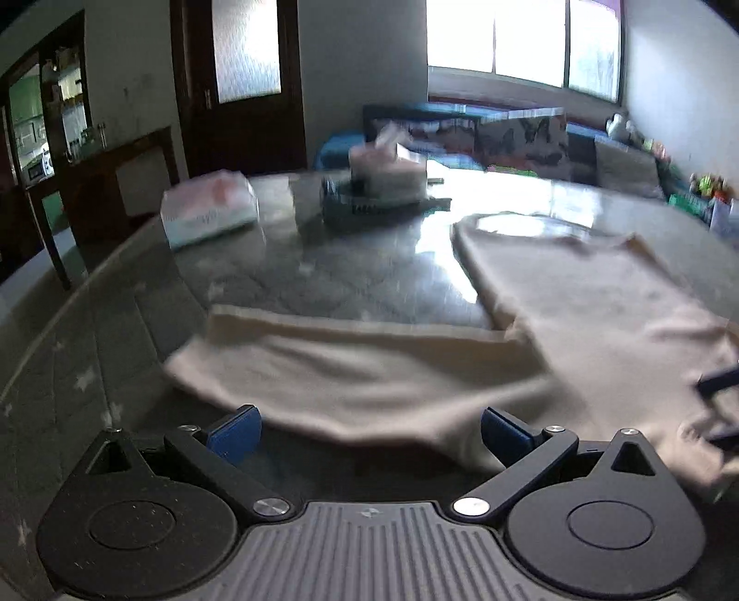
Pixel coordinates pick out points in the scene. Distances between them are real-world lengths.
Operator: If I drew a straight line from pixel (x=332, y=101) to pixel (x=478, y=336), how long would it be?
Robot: 2.12 meters
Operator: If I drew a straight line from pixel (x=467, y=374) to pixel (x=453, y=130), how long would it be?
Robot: 1.95 meters
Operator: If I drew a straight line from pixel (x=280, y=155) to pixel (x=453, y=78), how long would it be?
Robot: 1.50 meters
